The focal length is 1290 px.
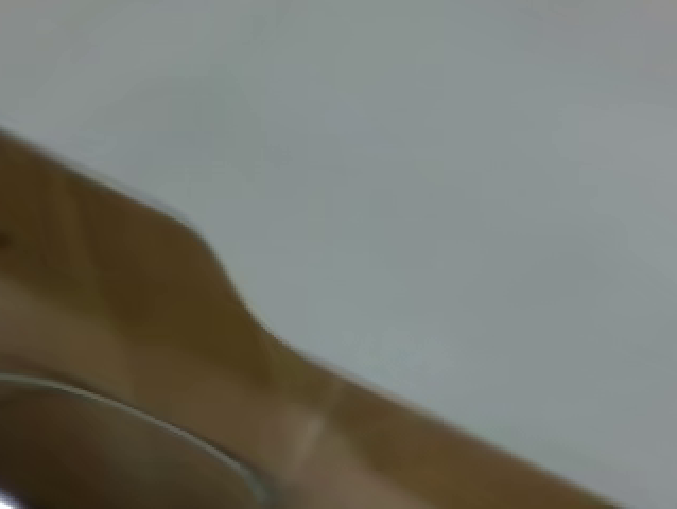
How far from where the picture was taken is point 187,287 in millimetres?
685

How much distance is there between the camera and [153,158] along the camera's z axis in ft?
1.47

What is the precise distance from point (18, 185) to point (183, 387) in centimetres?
14.4

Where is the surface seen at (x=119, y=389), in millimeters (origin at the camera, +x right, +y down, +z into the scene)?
(-116, 71, 677)

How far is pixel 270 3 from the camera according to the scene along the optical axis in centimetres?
45.5

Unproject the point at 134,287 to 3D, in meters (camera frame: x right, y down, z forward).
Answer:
(-0.109, 0.018, 0.686)

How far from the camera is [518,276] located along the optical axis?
0.43 metres

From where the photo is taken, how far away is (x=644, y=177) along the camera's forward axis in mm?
437

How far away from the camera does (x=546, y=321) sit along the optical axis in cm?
43.0

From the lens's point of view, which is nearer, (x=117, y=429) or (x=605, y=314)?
(x=605, y=314)

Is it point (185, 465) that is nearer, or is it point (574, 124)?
point (574, 124)

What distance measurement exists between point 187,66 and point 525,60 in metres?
0.12

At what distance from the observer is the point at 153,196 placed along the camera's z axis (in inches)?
17.51

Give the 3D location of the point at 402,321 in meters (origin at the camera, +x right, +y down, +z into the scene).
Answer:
(0.021, 0.022, 0.432)

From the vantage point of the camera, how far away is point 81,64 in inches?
17.91

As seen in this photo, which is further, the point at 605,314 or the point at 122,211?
the point at 122,211

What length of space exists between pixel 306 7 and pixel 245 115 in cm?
4.4

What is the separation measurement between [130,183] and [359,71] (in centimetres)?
8.8

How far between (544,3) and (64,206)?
0.34m

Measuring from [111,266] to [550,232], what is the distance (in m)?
0.32

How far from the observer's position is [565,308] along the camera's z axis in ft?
1.41
